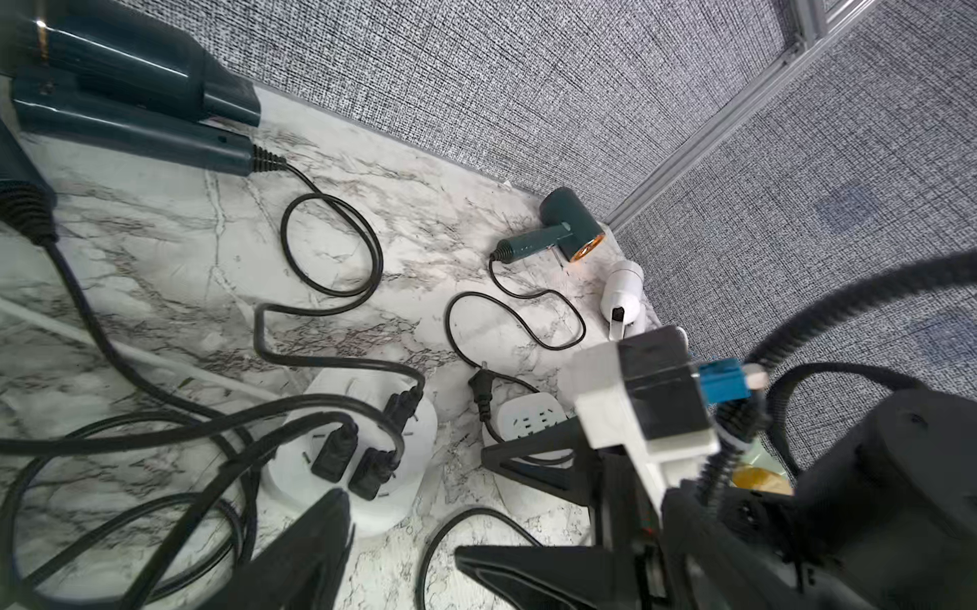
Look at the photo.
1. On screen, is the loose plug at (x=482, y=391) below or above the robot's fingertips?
Above
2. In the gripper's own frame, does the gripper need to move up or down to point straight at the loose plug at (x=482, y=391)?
Down
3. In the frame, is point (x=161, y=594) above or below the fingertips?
Below
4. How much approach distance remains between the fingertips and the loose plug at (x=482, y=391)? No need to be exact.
19 centimetres
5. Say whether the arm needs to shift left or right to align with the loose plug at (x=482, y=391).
Left
